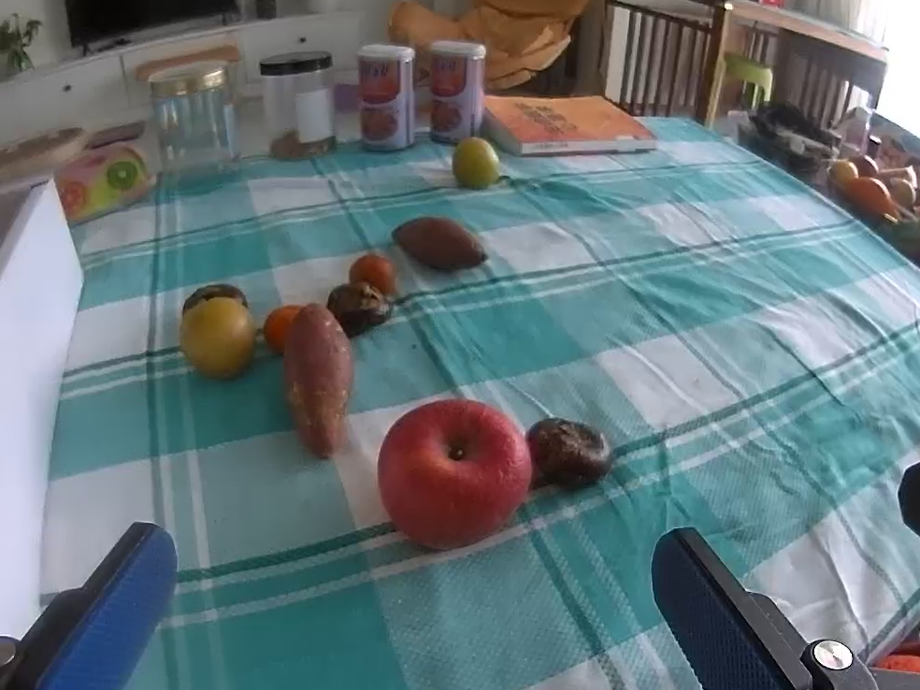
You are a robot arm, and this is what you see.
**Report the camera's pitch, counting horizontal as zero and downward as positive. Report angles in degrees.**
39

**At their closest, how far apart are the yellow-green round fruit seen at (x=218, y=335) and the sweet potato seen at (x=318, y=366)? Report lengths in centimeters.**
3

